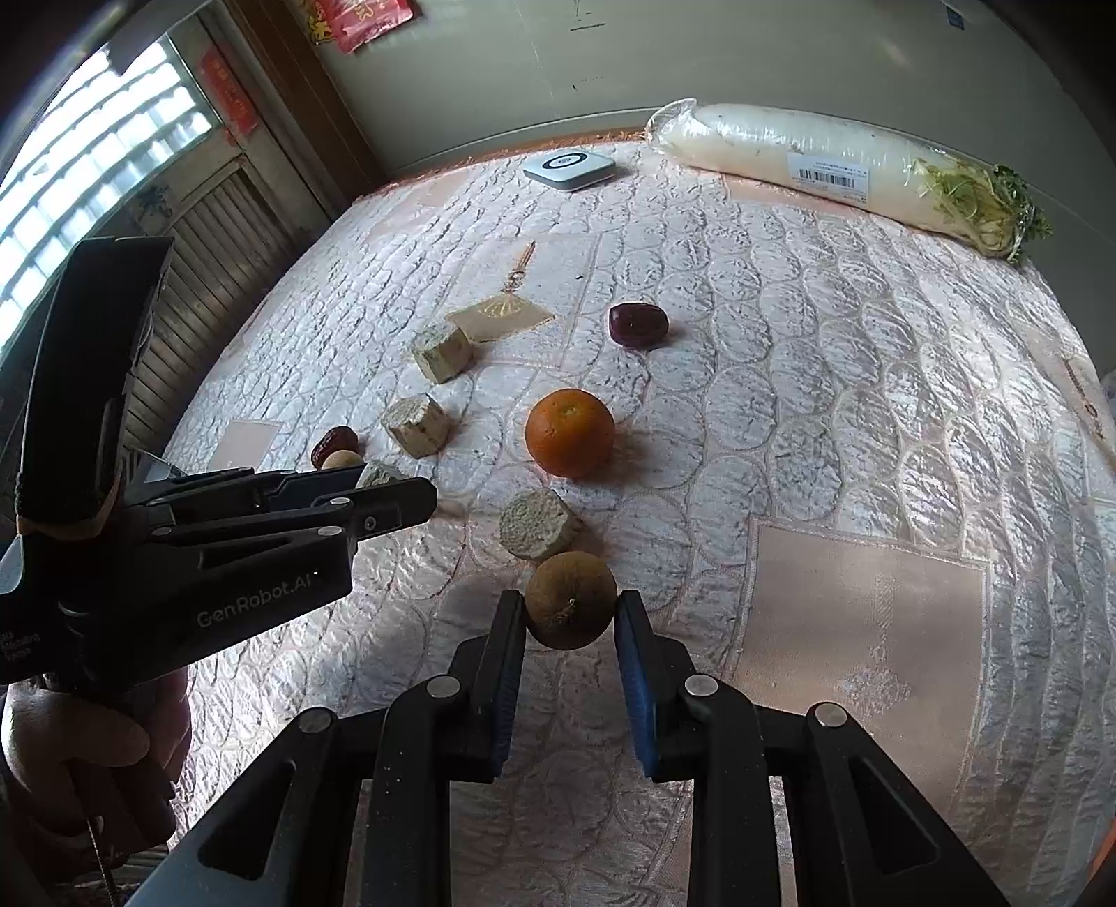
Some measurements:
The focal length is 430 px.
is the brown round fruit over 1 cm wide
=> Yes.
